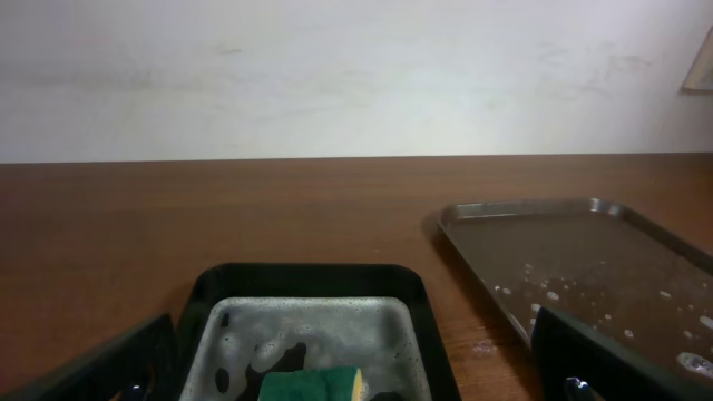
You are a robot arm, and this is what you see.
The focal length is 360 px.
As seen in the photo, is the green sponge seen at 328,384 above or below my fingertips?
In the photo, the green sponge seen at 328,384 is below the fingertips.
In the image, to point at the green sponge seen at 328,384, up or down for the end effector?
Down, in its own frame.
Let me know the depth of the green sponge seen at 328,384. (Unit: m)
0.233 meters from the camera.
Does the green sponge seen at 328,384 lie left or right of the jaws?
I'm going with left.
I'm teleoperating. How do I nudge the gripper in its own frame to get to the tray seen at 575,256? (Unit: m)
It's 0.258 meters right, 0.174 meters down and 0.284 meters forward.
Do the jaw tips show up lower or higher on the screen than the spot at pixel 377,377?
The jaw tips are higher in the image.
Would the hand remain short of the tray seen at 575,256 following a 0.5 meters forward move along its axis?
no
